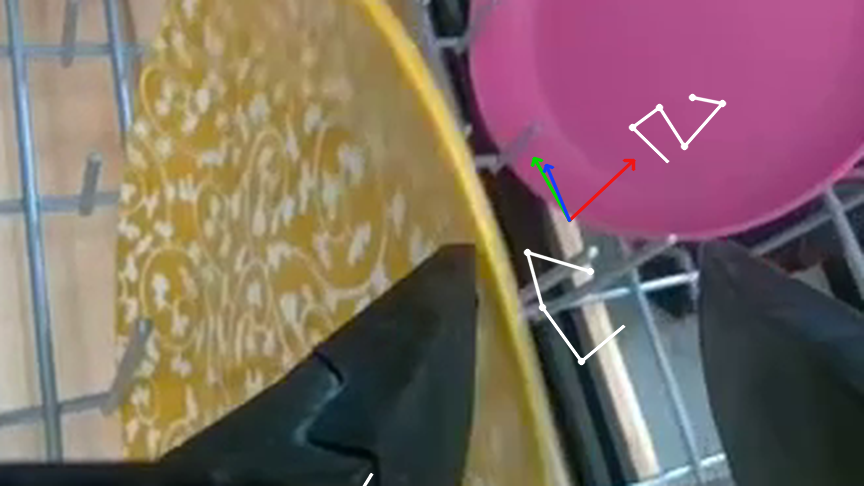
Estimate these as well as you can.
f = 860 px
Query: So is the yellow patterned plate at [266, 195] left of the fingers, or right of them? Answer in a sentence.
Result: It's left for the yellow patterned plate at [266, 195].
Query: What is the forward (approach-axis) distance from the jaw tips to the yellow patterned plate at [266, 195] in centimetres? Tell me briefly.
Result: Roughly 6.1 cm ahead of the tips.
